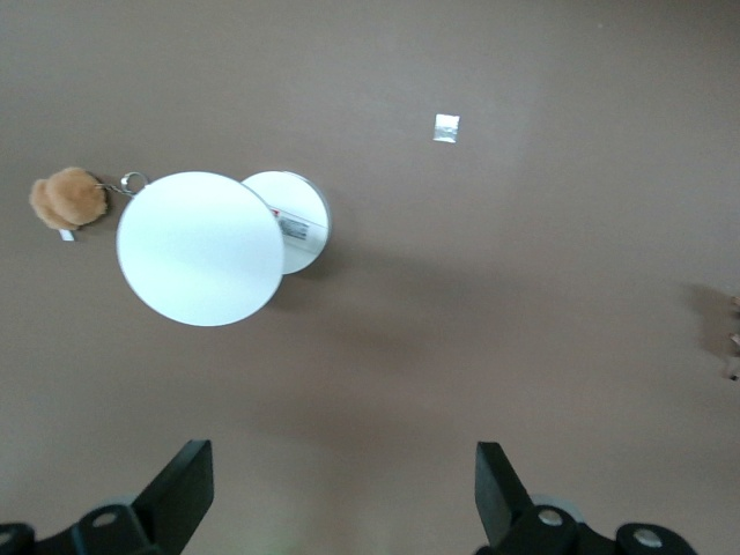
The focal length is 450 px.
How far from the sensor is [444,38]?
48.5cm

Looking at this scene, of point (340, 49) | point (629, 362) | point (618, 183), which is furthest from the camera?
point (629, 362)

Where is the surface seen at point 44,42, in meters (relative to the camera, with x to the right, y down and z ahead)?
(-0.363, -0.265, 0.491)

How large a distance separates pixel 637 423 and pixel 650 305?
16.7 cm

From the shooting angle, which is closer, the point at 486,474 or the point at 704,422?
the point at 486,474

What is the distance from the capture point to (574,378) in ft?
1.917

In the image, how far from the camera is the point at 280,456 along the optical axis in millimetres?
620

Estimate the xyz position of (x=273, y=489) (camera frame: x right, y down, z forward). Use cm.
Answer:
(-14.2, 29.5, 63.4)

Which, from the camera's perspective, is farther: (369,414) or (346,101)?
(369,414)

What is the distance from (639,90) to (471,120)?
18.9 cm

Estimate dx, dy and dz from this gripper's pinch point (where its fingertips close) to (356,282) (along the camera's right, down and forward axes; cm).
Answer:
(-1.1, -6.2, 39.1)

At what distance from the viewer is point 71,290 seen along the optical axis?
56.4cm

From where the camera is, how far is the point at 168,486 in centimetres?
12.0

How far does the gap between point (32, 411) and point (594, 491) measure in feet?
2.585

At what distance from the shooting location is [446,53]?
48.8 cm

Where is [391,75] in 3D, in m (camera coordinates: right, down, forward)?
(0.020, -0.229, 0.495)

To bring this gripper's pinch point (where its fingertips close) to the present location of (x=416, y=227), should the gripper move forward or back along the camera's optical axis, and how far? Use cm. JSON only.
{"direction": "forward", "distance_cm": 37.3}

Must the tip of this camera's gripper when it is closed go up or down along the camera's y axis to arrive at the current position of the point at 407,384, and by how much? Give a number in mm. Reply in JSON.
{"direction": "down", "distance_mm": 72}

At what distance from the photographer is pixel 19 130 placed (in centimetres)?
51.5

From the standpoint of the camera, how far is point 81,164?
524 mm

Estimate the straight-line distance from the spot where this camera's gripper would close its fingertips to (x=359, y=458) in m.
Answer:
0.490

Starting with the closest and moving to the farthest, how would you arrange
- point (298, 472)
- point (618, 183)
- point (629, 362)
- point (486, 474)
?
point (486, 474) < point (618, 183) < point (629, 362) < point (298, 472)

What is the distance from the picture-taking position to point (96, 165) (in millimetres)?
524

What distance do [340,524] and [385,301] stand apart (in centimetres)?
34.6

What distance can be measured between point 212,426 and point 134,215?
38.7 centimetres

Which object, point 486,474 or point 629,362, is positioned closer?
point 486,474

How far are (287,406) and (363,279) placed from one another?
204 millimetres
